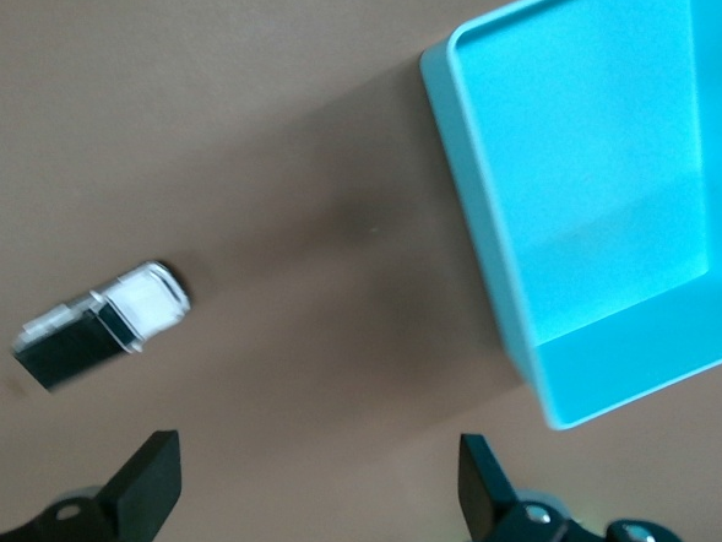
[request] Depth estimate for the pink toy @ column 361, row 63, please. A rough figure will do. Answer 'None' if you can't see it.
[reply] None
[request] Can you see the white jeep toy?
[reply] Yes.
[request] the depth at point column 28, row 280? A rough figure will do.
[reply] 38 centimetres.
